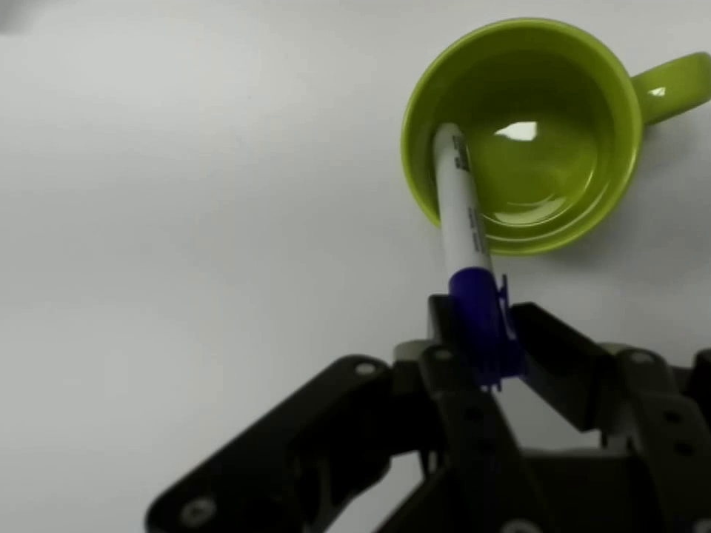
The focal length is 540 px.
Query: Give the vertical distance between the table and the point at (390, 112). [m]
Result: Around 0.000 m.
